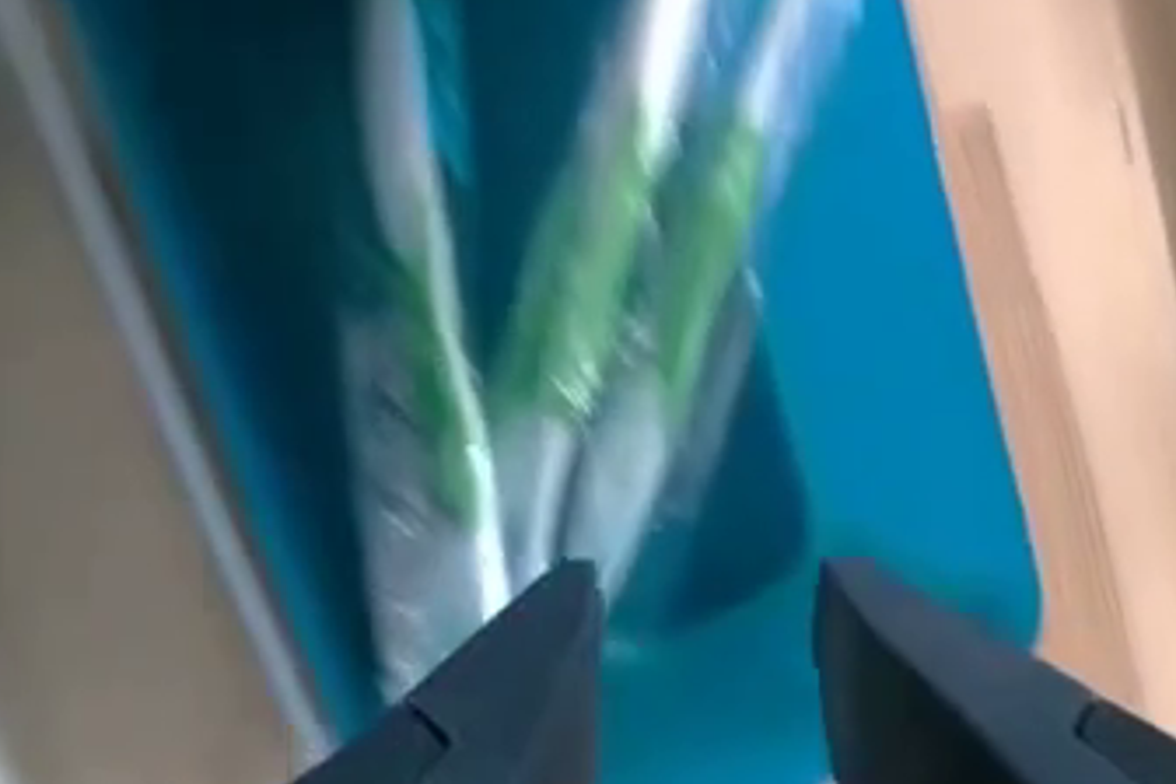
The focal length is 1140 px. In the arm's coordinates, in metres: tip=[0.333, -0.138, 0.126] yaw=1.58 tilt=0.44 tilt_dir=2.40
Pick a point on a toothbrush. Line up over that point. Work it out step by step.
Toothbrush: pixel (561, 334)
Going straight down, the gripper lands at: (499, 478)
Gap right in the image: about 0.008 m
Gap up in the image: about 0.027 m
Image right, in the arm's axes = (cos(yaw), sin(yaw)) = (cos(1.58), sin(1.58)) = (-0.009, 1.000)
Image up, in the arm's axes = (-sin(yaw), cos(yaw)) = (-1.000, -0.009)
Move = gap right * image right + gap up * image up = 0.008 * (-0.009, 1.000) + 0.027 * (-1.000, -0.009) = (-0.027, 0.008) m
Target = tip + move = (0.333, -0.138) + (-0.027, 0.008) = (0.306, -0.130) m
Length of the move = sqrt((-0.027)^2 + 0.008^2) = 0.028 m
Lined up to begin with (within 0.02 m)? 0.028 >= 0.02, so no
